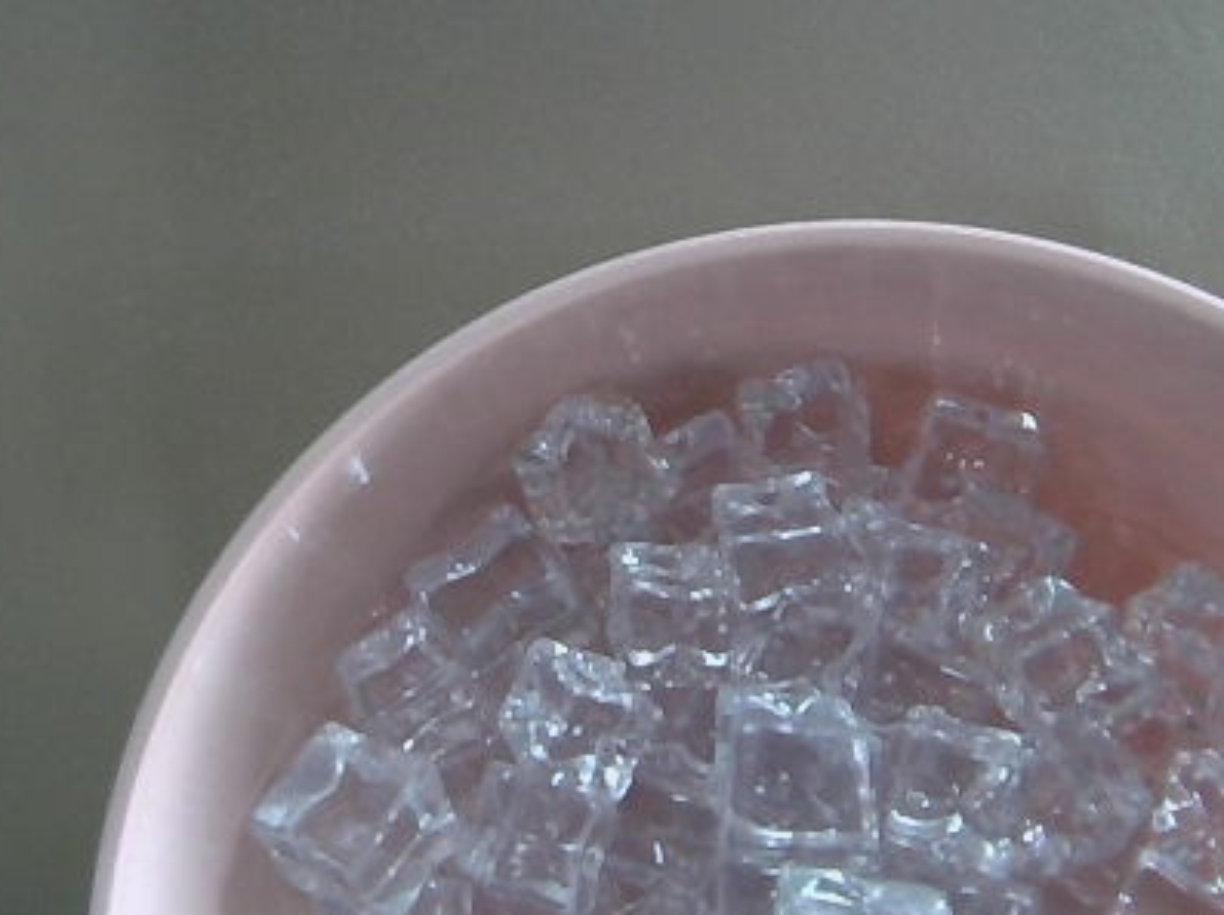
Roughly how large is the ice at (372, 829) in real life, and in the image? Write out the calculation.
True span: about 2.9 cm
Opposite edges: (287, 769), (430, 871)
Apparent span = sqrt((430 - 287)^2 + (871 - 769)^2) = 176 px
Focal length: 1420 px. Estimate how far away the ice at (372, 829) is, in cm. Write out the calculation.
Depth = focal length * true span / apparent span = 1420 * 2.9 / 176 = 23.4 cm
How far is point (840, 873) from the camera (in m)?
0.22
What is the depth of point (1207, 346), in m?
0.19
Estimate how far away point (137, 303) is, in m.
0.30
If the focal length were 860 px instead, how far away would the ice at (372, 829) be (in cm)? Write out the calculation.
Depth = focal length * true span / apparent span = 860 * 2.9 / 176 = 14.2 cm
